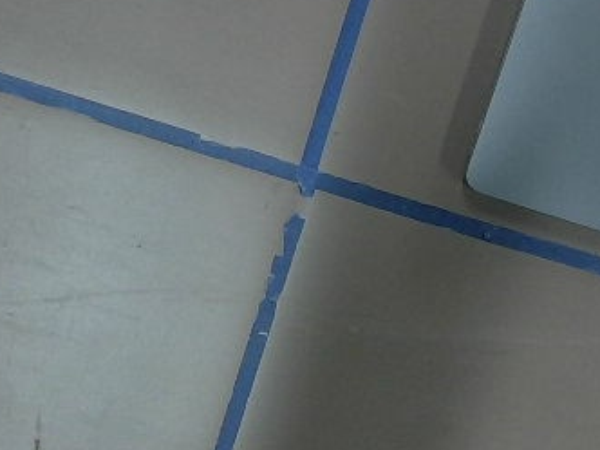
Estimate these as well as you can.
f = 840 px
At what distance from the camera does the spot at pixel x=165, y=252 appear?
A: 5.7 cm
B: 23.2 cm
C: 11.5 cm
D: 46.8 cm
D
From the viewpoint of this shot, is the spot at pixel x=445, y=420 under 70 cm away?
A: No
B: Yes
B
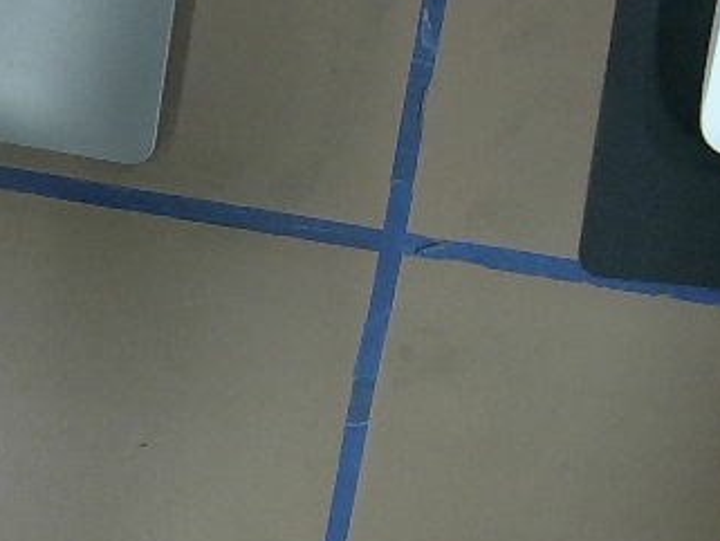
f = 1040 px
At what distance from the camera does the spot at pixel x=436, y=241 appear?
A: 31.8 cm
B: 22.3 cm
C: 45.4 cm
C
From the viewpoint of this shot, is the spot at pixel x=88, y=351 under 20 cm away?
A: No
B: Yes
A
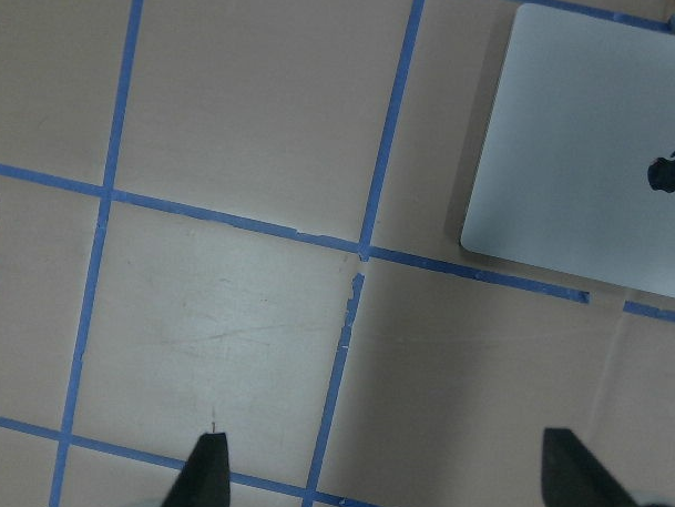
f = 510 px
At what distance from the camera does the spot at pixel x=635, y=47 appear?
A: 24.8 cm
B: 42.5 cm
B
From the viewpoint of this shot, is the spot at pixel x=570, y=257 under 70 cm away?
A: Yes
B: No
A
